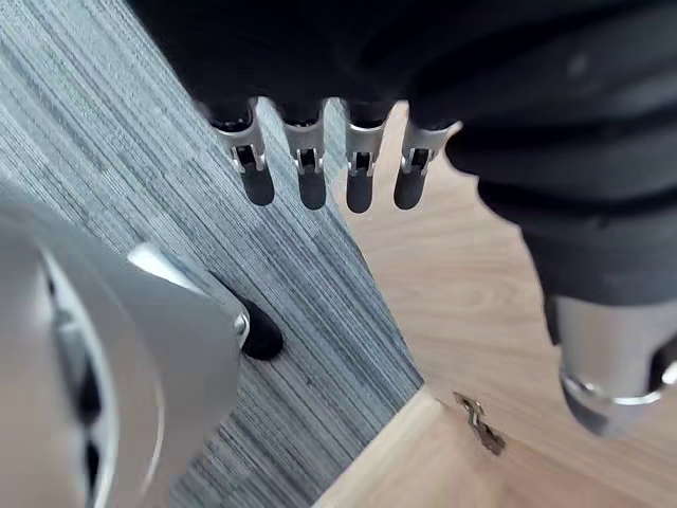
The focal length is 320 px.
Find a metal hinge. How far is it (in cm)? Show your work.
Pixel: (492, 441)
Edges: (460, 394), (500, 453)
Size in pixels = √((500 − 460)² + (453 − 394)²) = 71 px
True size ≈ 10.5 cm
Depth = focal length × true size ÷ size in pixels = 320 × 10.5 ÷ 71 = 47.3 cm
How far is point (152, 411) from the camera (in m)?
0.172
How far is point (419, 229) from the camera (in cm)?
37.5
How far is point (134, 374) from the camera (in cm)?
16.3
